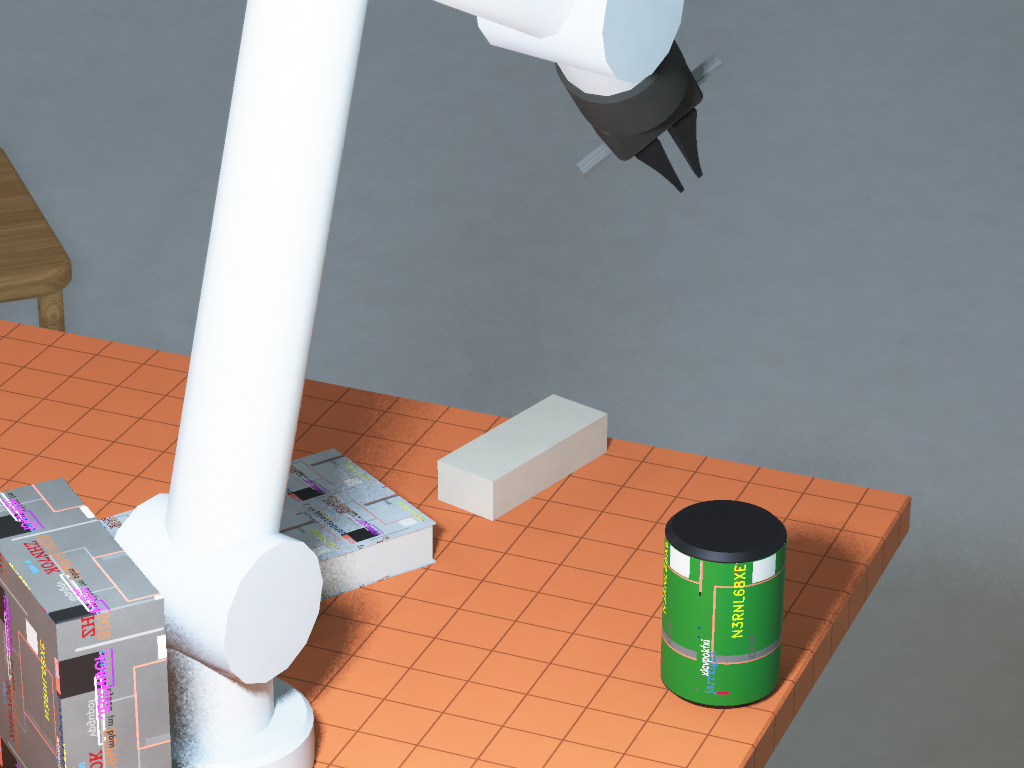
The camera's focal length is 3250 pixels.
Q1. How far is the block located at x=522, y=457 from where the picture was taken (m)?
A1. 2.22 m

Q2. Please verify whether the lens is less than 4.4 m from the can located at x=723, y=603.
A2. Yes

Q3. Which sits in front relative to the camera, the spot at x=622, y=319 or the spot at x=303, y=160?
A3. The spot at x=303, y=160

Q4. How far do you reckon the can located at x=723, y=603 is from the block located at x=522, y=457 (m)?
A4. 0.30 m

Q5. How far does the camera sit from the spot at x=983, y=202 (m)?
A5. 4.93 m

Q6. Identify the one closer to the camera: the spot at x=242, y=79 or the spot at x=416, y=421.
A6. The spot at x=242, y=79

